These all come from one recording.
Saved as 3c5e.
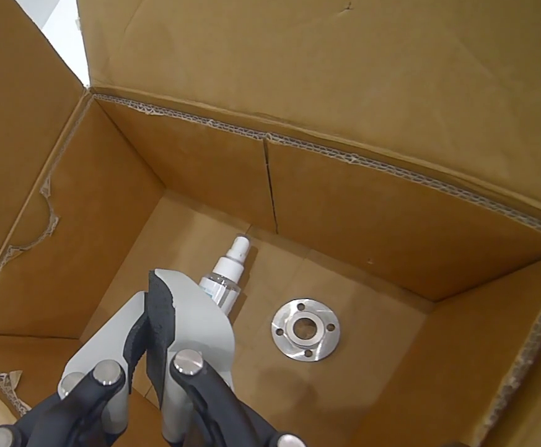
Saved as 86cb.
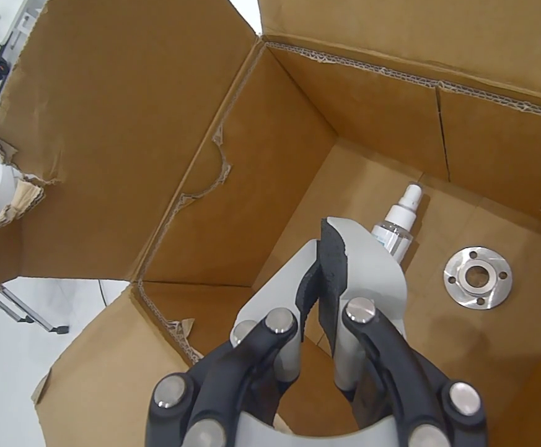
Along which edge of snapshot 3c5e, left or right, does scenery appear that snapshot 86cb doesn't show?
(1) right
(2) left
1

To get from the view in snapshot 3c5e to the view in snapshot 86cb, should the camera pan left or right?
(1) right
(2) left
2

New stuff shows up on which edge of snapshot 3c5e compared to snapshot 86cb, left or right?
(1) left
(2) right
2

